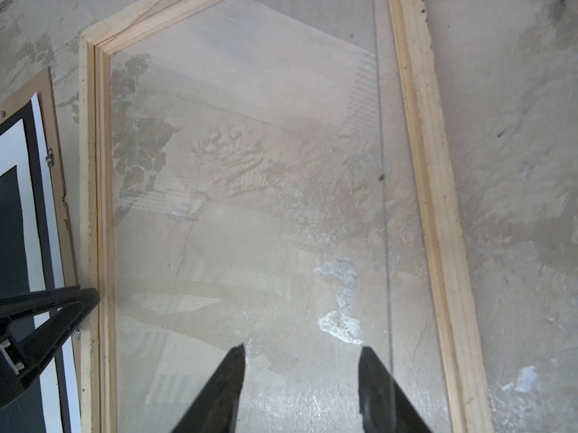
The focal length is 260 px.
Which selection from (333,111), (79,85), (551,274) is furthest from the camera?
(79,85)

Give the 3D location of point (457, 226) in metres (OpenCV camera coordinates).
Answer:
(0.111, 0.006, 0.168)

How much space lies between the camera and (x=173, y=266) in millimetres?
253

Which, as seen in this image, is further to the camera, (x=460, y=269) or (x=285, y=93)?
(x=285, y=93)

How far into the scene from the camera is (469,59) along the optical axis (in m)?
0.172

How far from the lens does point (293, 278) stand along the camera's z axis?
208mm

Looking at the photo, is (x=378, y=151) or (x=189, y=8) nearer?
(x=378, y=151)

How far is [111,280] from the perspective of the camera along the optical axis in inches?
11.08

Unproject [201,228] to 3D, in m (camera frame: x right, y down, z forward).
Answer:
(-0.079, 0.011, 0.244)

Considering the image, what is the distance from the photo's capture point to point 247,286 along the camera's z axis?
0.731 ft

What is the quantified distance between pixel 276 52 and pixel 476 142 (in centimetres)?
17.0

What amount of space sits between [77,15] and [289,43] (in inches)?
11.81

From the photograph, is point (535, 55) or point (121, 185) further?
point (121, 185)

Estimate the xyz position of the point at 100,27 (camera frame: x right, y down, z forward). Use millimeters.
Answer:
(-219, -206, 318)

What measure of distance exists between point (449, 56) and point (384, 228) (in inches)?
4.74

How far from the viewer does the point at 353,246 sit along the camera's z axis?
0.193 metres

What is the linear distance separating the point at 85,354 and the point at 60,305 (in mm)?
59

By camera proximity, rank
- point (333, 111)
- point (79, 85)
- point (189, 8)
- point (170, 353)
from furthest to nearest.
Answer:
point (79, 85) > point (189, 8) > point (170, 353) > point (333, 111)

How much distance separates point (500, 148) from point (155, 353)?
0.319 m

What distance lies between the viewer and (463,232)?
6.57 inches

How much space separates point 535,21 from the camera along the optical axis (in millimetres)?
160

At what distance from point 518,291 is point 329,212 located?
127mm

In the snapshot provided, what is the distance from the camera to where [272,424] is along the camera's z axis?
0.677 feet
